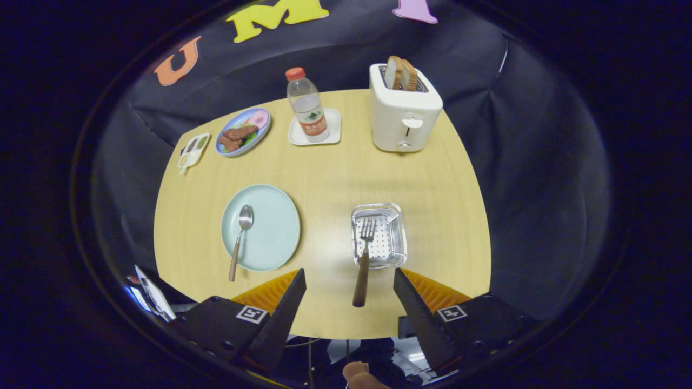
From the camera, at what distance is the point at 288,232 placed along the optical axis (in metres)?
0.33

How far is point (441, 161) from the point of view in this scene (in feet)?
1.23

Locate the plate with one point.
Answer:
[261, 226]

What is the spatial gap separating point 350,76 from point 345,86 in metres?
0.05

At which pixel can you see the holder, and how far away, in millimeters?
[378, 235], 324 millimeters

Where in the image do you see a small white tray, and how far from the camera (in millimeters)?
(334, 133), 411 millimeters

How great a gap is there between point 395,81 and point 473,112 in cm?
65.0

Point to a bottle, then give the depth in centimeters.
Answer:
(307, 105), 27.6 centimeters

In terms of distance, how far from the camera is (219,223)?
0.35m

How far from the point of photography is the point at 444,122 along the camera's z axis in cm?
41.6

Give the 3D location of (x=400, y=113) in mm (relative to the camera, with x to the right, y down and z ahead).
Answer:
(82, -164, 251)

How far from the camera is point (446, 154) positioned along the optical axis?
38.0 centimetres

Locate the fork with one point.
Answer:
(364, 254)

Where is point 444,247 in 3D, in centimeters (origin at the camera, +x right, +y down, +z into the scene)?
(19.1, 11.6, 30.6)

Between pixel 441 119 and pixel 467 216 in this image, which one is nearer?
pixel 467 216

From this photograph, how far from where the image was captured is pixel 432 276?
0.29m

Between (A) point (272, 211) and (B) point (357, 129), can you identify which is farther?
(B) point (357, 129)

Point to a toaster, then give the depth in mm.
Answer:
[403,113], 251 mm

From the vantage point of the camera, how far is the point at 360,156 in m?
0.39

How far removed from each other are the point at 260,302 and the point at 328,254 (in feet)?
0.82

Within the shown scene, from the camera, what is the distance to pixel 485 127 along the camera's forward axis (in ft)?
1.87

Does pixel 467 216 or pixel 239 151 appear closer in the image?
pixel 467 216

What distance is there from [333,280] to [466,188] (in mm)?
373
